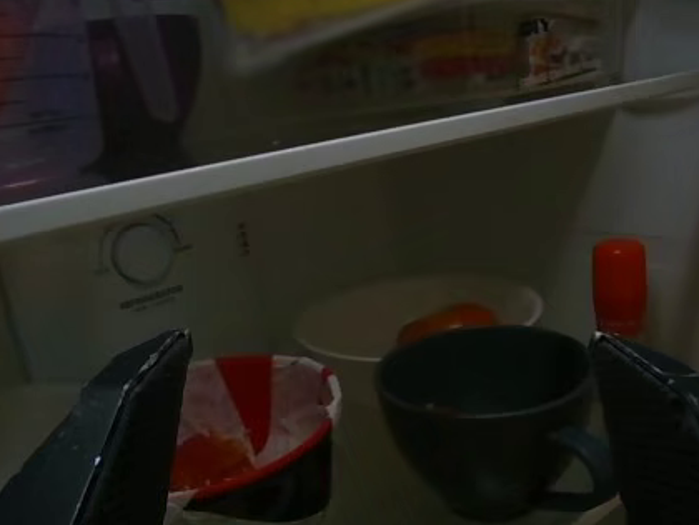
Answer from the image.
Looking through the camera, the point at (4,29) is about 216 mm away.
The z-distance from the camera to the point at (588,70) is 377 mm.
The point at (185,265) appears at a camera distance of 470 mm.
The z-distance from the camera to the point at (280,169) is 176 mm.
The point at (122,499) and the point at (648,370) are 68 mm apart.
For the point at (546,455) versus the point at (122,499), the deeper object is the point at (546,455).
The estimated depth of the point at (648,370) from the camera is 91 mm.
